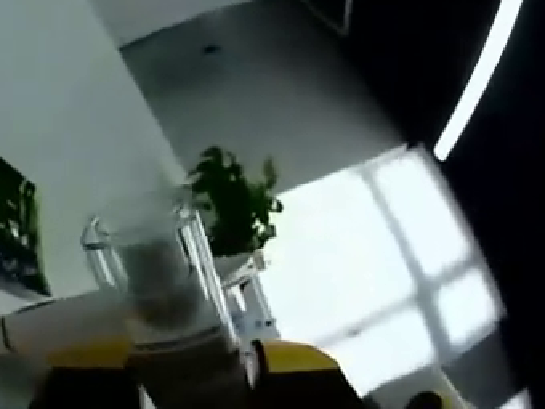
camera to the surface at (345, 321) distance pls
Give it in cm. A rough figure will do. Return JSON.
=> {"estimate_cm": 234}
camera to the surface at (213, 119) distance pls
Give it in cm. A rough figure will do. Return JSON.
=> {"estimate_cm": 290}
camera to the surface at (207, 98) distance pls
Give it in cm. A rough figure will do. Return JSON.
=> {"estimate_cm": 298}
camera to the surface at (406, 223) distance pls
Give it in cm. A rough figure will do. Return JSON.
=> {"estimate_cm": 260}
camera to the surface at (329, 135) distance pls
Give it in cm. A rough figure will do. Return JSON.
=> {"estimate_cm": 286}
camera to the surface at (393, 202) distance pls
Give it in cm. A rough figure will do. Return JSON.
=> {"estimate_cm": 267}
